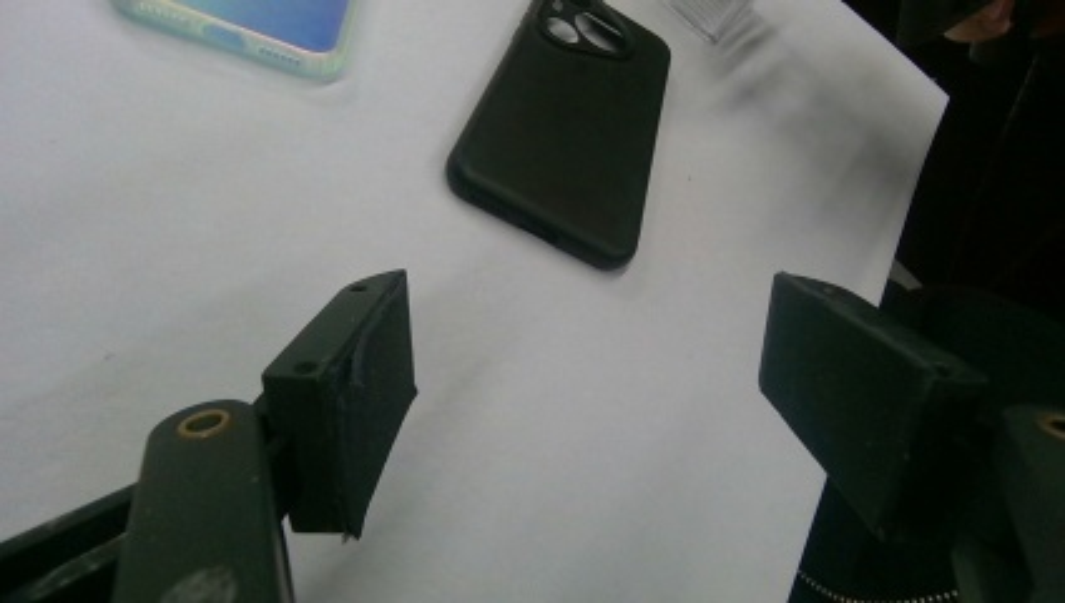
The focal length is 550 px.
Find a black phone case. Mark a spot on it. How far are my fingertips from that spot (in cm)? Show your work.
Where the fingertips would meet: pixel (582, 332), depth ≈ 11.2 cm
Black phone case: pixel (548, 162), depth ≈ 21.0 cm
Ahead = object depth - fingertip depth = 21.0 - 11.2 = 9.8 cm
Right of the fingertips ≈ -0.3 cm
Down from the fingertips ≈ -6.0 cm
Straight-line distance = √(ahead² + right² + down²) = √(9.8² + (-0.3)² + (-6.0)²) = 11.5 cm
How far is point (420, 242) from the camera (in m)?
0.180
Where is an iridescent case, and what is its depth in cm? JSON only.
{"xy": [287, 31], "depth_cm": 19.6}
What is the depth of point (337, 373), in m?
0.068
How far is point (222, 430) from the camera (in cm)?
6.5
